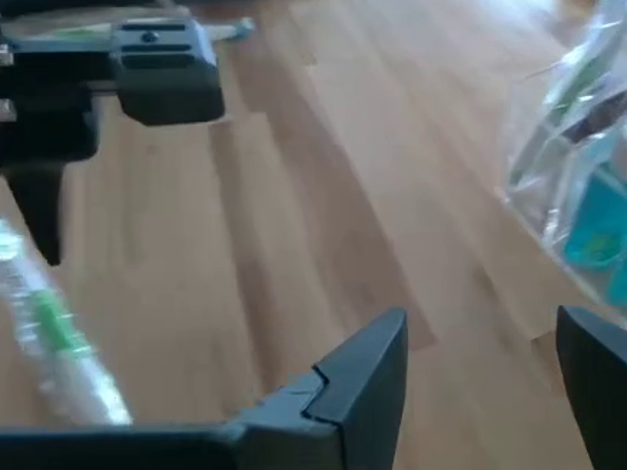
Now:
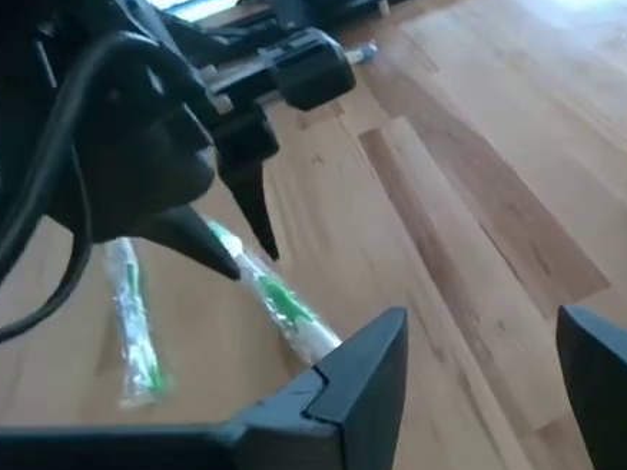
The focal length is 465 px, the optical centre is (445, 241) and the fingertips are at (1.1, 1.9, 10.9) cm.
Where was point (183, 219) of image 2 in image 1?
out of view
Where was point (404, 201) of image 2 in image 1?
[237, 215]
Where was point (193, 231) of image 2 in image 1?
out of view
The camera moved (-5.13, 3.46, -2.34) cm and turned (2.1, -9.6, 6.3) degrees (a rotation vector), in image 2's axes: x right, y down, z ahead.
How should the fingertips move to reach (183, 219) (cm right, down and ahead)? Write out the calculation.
In image 1: out of view, so can't triangulate
Depth ≈ 22.2 cm
Right of the camera = (x − centre x) × depth / focal length = (183 − 445) × 22.2 / 465 = -12.5 cm
Down from the camera = (y − centre y) × depth / focal length = (219 − 241) × 22.2 / 465 = -1.1 cm
Offset = (right, down, depth) − fingertips = (-12.5, -1.1, 22.2) − (1.1, 1.9, 10.9) = (-13.6, -3.0, 11.3) cm
Between the fingers? no
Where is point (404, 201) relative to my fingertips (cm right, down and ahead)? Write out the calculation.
In image 1: (237, 215)
Lens distortion: small
With the camera's turn undone = (237, 215) rotated by (-2.1, 9.6, -6.3) degrees = (324, 251)
Shift in x = 324 − 404 = -80 px
Pixels from centre = 324 − 445 = -121 px
Depth = (focal length × move right − pixels from centre × move ahead) / shift = (465 × (-5.13) − (-121) × (-2.34)) / (-80) = (-2385.45 − 283.14) / (-80) = -2668.59 / (-80) = 33.4 cm
Right of the camera = (x − centre x) × depth / focal length = (404 − 445) × 33.4 / 465 = -2.9 cm
Down from the camera = (y − centre y) × depth / focal length = (201 − 241) × 33.4 / 465 = -2.9 cm
Offset = (right, down, depth) − fingertips = (-2.9, -2.9, 33.4) − (1.1, 1.9, 10.9) = (-4.0, -4.8, 22.5) cm
Between the fingers? no
